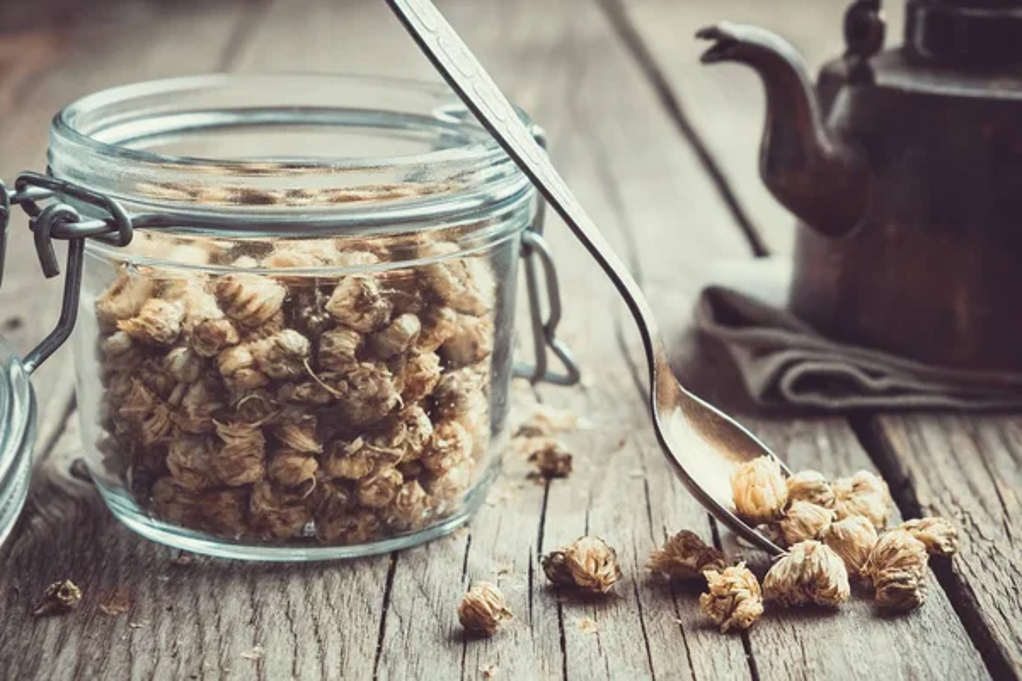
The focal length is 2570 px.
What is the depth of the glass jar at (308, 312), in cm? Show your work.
Opposite edges: (75, 322), (515, 322)
Physical size ≈ 8.7 cm
Size in pixels = 515 - 75 = 440 px
Distance = focal length * physical size / size in pixels = 2570 * 8.7 / 440 = 50.8 cm
